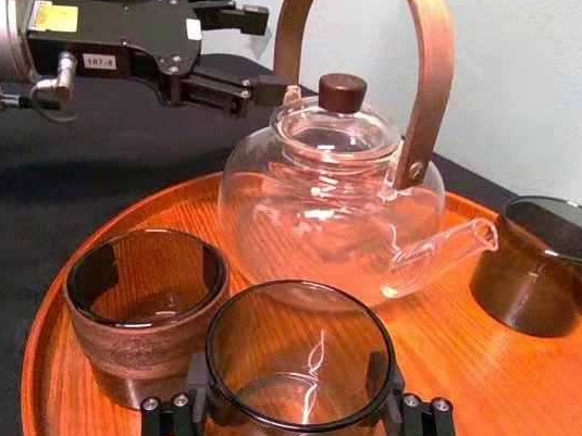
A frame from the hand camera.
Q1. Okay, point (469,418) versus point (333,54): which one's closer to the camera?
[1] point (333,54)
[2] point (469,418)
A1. [2]

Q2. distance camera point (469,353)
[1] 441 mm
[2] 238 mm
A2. [2]

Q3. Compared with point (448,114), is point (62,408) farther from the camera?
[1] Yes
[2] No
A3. [2]

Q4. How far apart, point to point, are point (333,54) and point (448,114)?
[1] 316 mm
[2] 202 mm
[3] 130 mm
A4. [2]

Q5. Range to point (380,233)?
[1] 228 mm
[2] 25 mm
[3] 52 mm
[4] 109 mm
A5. [1]

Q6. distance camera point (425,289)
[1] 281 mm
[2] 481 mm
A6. [1]

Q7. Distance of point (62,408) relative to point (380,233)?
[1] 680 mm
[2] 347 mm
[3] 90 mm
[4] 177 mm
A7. [4]

